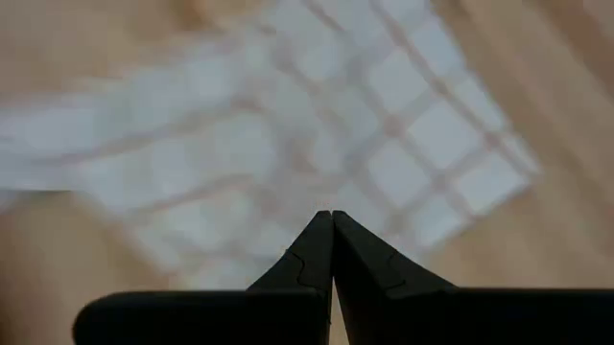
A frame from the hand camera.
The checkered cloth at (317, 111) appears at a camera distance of 28.3 cm.
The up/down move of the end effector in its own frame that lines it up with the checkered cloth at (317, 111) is 0.9 cm up.
